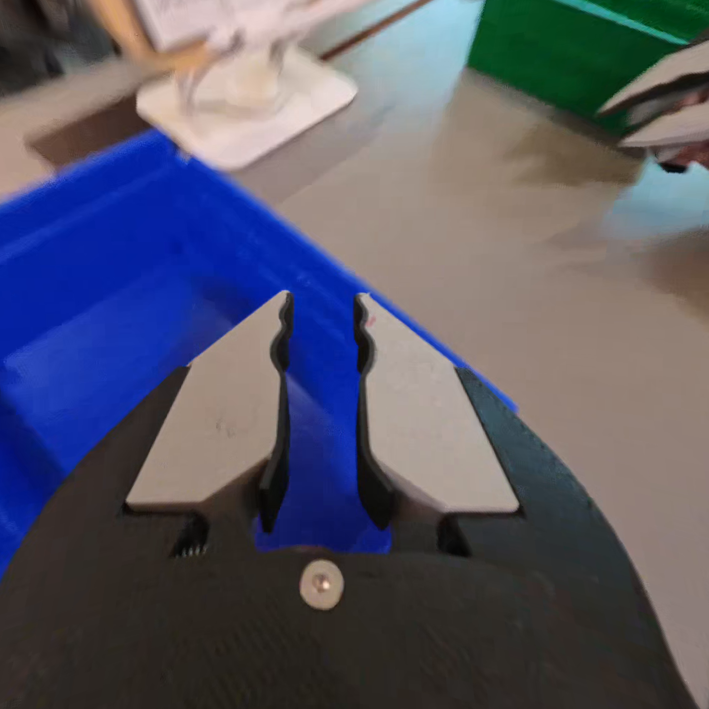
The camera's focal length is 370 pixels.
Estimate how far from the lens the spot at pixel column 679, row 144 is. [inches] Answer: Estimated at 12.5 inches.
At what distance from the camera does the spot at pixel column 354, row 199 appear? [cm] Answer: It's roughly 36.7 centimetres from the lens.
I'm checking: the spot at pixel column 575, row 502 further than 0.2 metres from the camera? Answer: Nope
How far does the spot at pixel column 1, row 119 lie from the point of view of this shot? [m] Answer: Roughly 0.339 metres.
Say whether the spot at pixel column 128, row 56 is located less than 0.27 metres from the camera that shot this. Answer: Nope
